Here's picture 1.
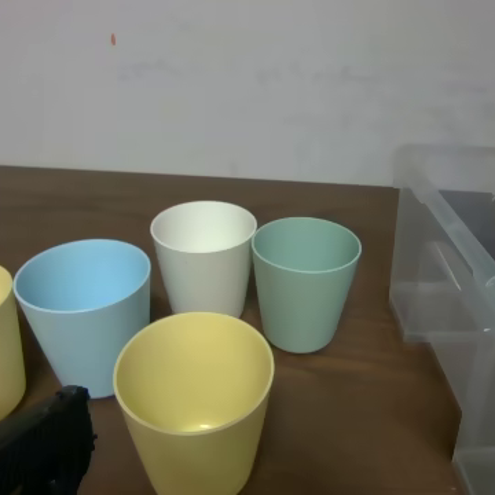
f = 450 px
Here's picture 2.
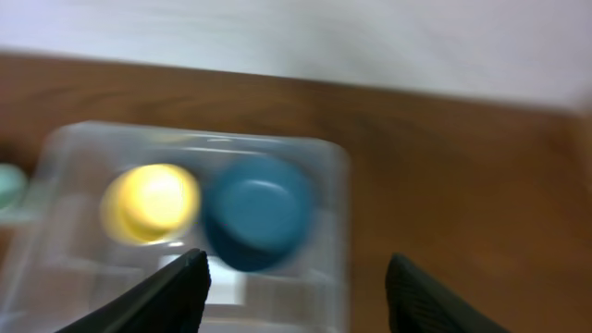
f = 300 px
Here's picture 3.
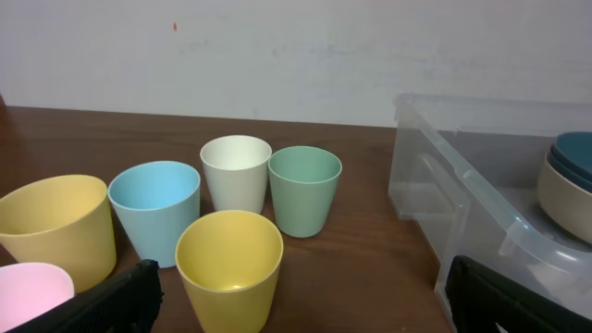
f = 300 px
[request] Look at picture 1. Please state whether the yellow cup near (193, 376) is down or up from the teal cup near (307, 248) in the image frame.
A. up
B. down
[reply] B. down
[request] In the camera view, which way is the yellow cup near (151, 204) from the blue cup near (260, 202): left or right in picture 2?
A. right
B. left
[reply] B. left
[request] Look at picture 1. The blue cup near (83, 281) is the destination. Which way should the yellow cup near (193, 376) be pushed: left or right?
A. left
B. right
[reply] A. left
